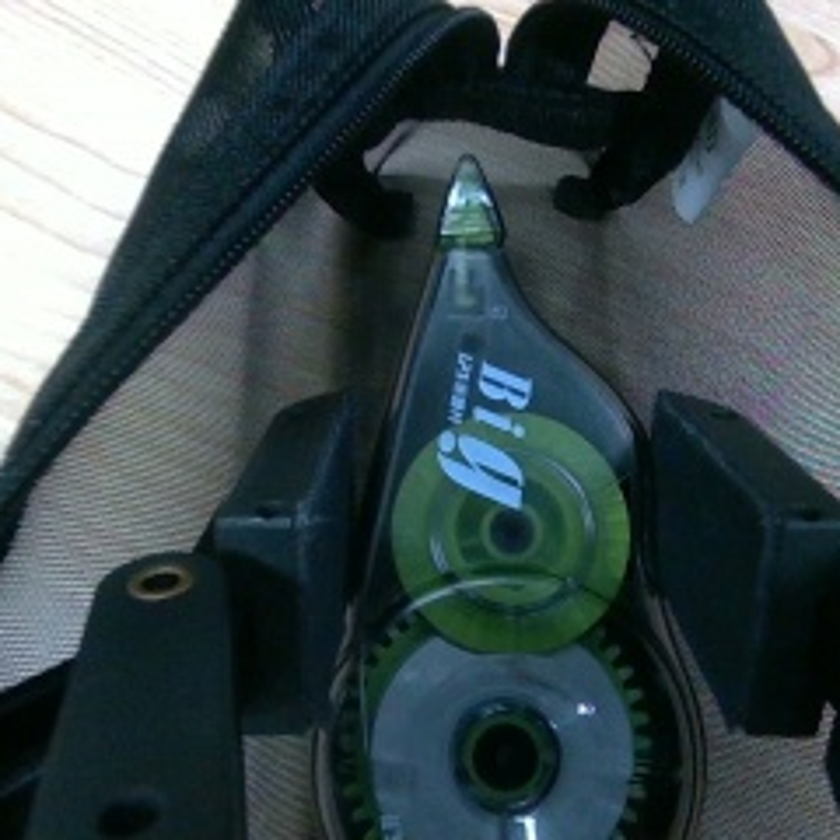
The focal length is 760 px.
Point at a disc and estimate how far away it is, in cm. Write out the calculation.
Position in the image: (512, 540)
Opposite edges: (393, 532), (628, 532)
Span in pixels = 628 - 393 = 235 px
Actual span ~ 2.7 cm
Distance = focal length * actual span / span in pixels = 760 * 2.7 / 235 = 8.7 cm
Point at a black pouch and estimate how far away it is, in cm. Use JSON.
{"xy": [743, 288], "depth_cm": 15.1}
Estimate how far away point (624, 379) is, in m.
0.15
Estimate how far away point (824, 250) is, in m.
0.15
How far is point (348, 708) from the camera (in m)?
0.09
